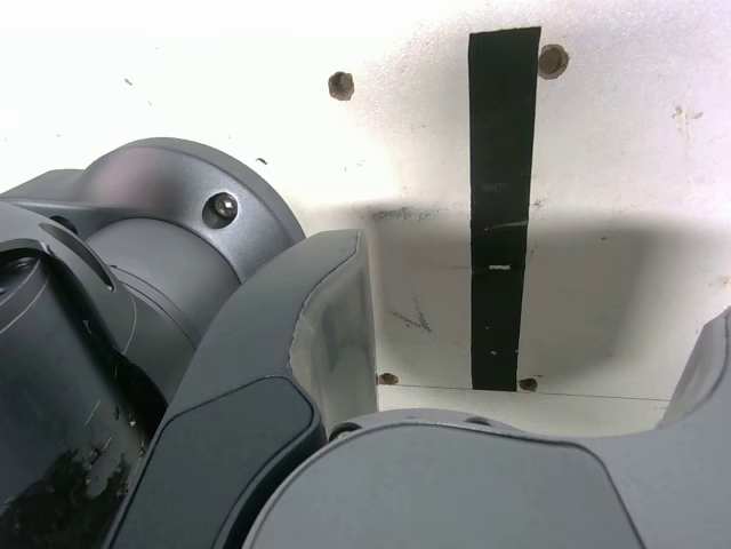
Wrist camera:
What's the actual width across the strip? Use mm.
approximately 20 mm
